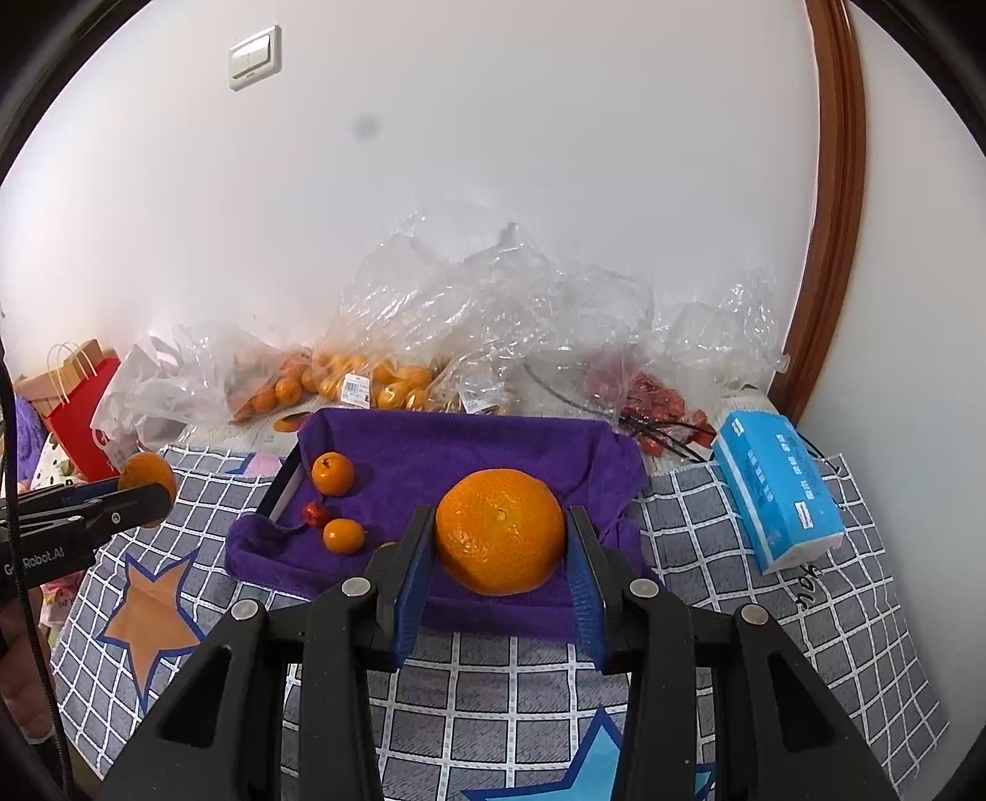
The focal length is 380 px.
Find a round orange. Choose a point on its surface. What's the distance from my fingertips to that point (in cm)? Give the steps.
Where the fingertips would meet: at (503, 524), depth ≈ 12.9 cm
Round orange: at (501, 521), depth ≈ 10.3 cm
Forward = object depth - fingertip depth = 10.3 - 12.9 = -2.6 cm
Right of the fingertips ≈ -0.1 cm
Down from the fingertips ≈ -0.8 cm
Distance = √(forward² + right² + down²) = √((-2.6)² + (-0.1)² + (-0.8)²) = 2.7 cm
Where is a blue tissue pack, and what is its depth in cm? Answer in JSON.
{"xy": [789, 512], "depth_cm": 23.8}
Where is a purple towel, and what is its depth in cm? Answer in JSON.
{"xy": [408, 457], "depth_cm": 39.1}
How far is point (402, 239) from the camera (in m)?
0.35
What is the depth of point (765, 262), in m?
0.40
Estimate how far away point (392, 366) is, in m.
0.45
